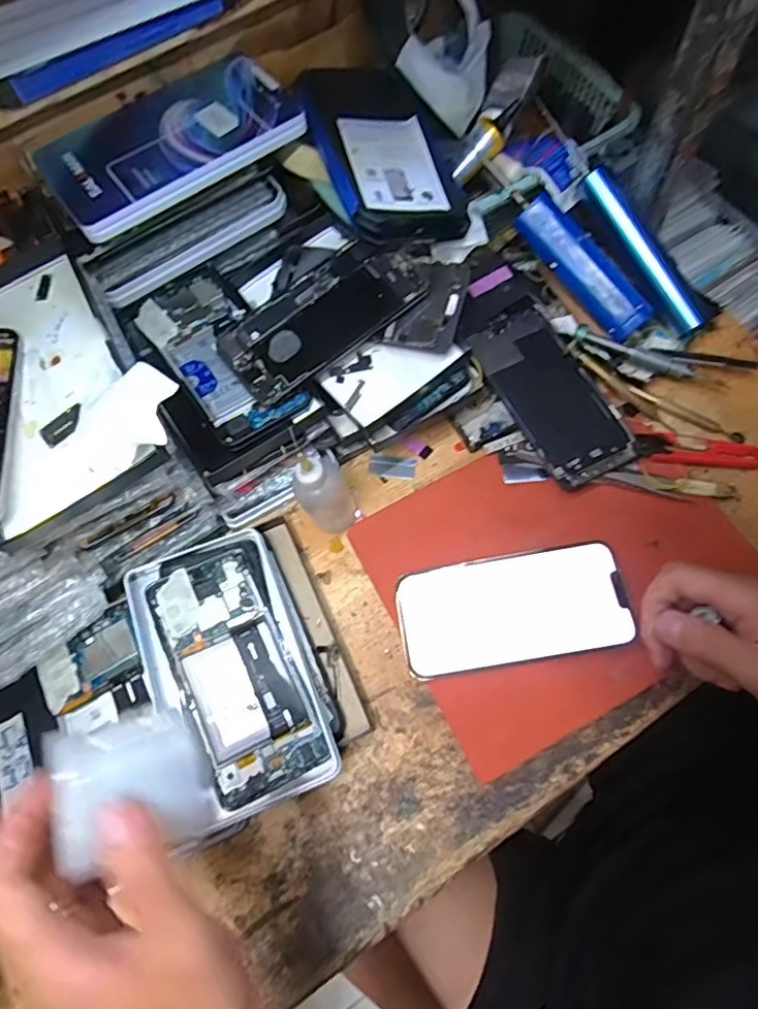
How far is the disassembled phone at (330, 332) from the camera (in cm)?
45.1
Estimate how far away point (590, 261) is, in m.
0.468
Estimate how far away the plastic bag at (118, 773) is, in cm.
25.2
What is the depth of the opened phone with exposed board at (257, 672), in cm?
39.7
